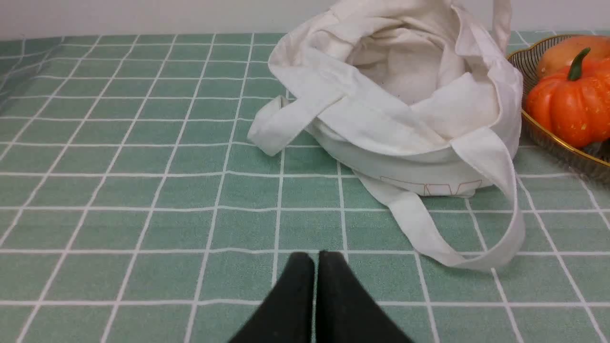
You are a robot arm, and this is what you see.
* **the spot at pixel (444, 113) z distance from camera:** 10.9 inches
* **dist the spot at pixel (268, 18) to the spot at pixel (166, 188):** 11.6 inches
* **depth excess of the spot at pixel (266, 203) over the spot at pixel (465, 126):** 1.7 inches
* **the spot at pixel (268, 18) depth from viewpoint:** 21.0 inches
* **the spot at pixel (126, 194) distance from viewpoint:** 12.9 inches
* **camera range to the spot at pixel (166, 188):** 13.0 inches
